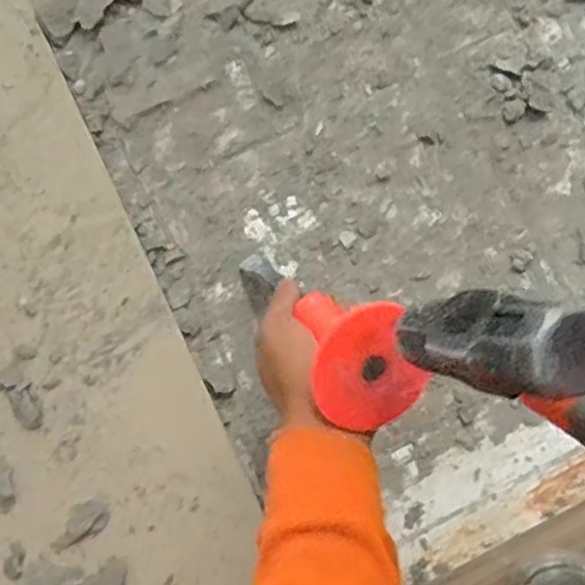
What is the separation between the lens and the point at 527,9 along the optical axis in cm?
63.1

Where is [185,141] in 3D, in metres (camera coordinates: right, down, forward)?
(-0.099, -0.141, 0.613)

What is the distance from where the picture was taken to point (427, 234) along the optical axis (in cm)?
59.3

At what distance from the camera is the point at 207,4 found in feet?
2.060

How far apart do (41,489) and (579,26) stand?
64.2 centimetres

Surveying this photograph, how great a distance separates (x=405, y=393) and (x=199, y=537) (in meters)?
0.248

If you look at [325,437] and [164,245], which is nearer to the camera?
[325,437]

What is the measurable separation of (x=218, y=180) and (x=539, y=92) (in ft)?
1.013

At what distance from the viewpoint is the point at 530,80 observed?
60.8 cm

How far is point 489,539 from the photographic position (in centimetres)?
55.4

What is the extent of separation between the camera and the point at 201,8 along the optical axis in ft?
2.055

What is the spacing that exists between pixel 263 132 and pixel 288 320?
0.796ft

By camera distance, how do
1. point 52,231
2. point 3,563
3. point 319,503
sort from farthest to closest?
point 52,231
point 3,563
point 319,503

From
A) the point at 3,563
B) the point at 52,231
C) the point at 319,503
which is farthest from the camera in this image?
the point at 52,231

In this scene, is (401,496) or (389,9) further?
(389,9)

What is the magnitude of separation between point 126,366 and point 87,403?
0.045 meters

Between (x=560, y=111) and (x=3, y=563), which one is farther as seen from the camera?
(x=560, y=111)

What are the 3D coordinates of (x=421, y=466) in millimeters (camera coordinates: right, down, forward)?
(110, 148, 561)

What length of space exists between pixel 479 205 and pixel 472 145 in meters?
0.059

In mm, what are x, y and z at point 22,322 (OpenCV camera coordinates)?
(-232, 26, 569)

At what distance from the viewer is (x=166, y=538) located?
21.20 inches

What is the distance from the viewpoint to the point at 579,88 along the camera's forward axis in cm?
60.6

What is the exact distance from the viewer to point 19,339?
566 mm
